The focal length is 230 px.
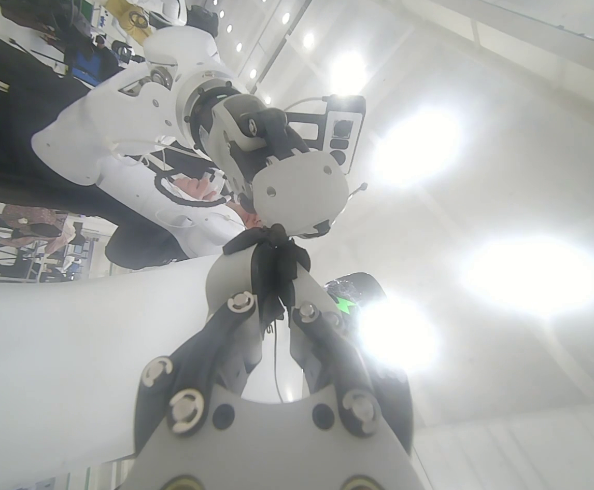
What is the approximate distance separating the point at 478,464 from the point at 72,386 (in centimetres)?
649.2

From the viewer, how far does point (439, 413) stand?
15.108ft

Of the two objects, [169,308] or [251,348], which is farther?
[169,308]

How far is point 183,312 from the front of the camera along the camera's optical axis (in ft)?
0.94

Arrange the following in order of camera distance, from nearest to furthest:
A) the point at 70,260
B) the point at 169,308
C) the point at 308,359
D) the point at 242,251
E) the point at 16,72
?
1. the point at 308,359
2. the point at 242,251
3. the point at 169,308
4. the point at 16,72
5. the point at 70,260

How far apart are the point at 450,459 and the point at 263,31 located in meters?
10.58

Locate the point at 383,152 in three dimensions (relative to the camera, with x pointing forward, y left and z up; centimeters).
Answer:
(524.3, -182.8, 198.8)

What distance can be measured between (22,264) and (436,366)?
7.11 metres

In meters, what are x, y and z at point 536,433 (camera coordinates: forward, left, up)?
(3.952, -3.818, -3.052)

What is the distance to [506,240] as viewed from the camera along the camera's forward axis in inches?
165.47

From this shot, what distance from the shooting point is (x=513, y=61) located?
13.831 feet

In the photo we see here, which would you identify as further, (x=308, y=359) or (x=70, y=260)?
(x=70, y=260)

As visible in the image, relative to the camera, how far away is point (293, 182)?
0.13 metres

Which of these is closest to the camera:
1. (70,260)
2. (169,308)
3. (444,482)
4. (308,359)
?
(308,359)

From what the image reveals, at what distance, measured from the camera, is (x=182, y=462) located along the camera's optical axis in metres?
0.05

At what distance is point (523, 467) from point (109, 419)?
6377 millimetres

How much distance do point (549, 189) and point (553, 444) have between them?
3.96 metres

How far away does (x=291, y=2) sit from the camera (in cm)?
606.3

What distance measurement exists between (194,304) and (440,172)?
17.846ft

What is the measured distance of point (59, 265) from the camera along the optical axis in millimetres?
3476

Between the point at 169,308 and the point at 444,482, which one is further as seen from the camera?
the point at 444,482

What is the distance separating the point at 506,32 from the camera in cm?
401.1

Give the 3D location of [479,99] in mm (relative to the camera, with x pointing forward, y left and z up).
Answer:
(4470, -3202, 2564)
